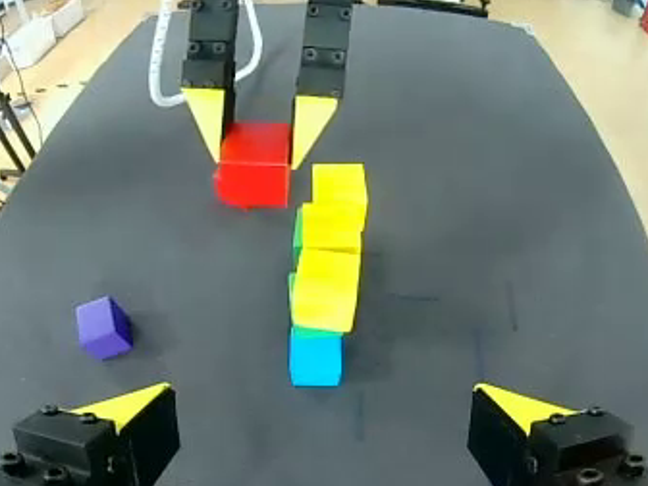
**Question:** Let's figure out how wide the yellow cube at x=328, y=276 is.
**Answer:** 3.0 cm

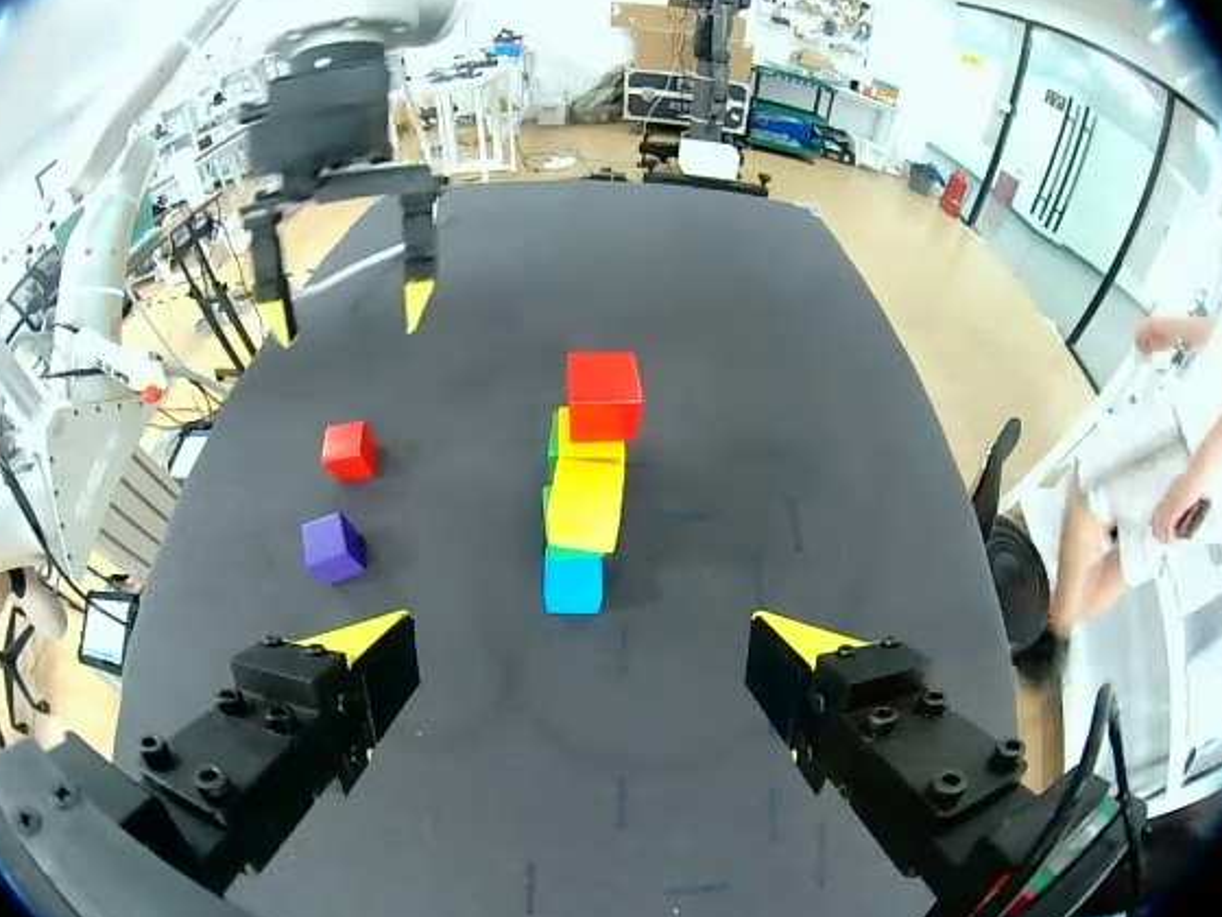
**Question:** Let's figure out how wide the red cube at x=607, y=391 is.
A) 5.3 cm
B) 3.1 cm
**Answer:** B

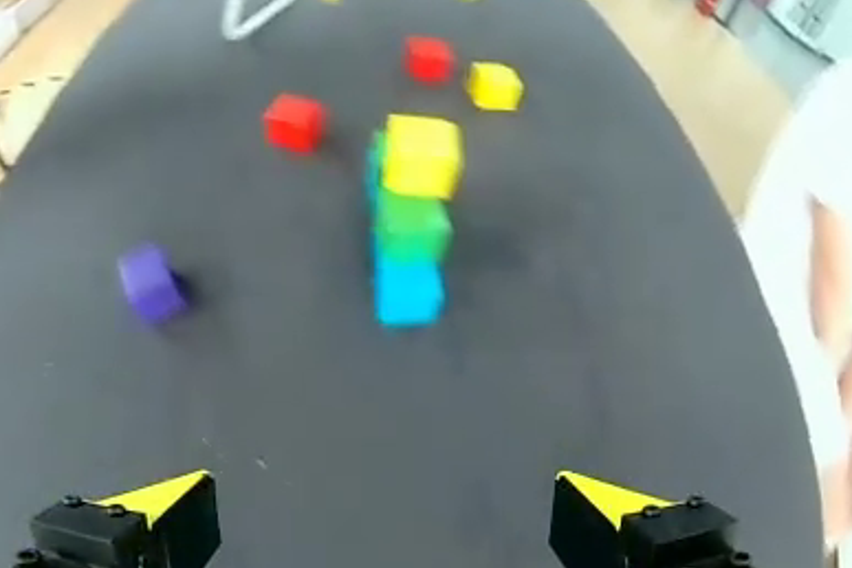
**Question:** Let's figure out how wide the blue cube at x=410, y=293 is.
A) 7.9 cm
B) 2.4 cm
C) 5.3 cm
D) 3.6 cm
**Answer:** D

